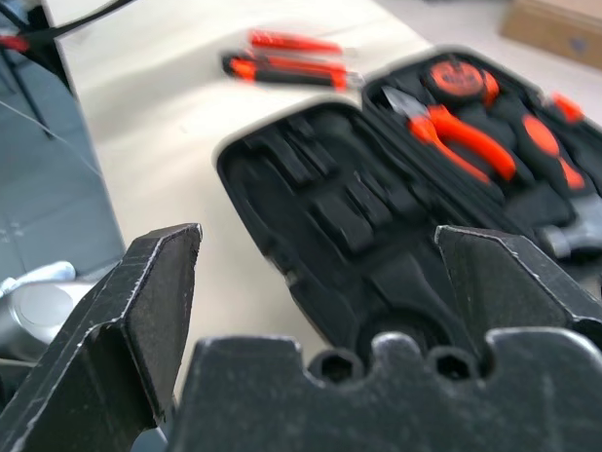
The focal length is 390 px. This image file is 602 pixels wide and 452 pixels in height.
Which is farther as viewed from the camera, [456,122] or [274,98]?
[274,98]

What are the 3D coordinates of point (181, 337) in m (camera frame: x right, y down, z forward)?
(-0.026, 0.024, 0.084)

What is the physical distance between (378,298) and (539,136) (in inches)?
7.74

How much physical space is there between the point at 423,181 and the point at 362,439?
0.918 ft

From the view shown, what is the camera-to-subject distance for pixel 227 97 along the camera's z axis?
0.40m

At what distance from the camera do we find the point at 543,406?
0.04 meters

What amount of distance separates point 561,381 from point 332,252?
23.6cm

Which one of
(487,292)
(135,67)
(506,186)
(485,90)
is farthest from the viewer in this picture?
(135,67)

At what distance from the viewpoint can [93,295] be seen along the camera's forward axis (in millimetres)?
62

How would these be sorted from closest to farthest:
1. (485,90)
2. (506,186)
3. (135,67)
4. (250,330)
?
(250,330) < (506,186) < (485,90) < (135,67)

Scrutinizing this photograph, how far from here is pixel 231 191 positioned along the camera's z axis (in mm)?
292

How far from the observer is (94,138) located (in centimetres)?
36.7

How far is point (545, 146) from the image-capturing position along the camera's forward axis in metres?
0.31

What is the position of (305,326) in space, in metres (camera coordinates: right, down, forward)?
(0.003, 0.067, 0.258)

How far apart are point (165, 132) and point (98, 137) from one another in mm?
64

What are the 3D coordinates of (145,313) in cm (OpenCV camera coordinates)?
(-2.5, 1.4, 6.3)

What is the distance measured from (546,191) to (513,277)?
266 mm

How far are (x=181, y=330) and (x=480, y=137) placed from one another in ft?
1.00

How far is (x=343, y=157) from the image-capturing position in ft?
1.06

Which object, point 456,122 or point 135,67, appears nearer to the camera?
point 456,122

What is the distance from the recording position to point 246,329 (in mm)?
257

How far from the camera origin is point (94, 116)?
15.17 inches

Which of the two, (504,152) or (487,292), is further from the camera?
(504,152)
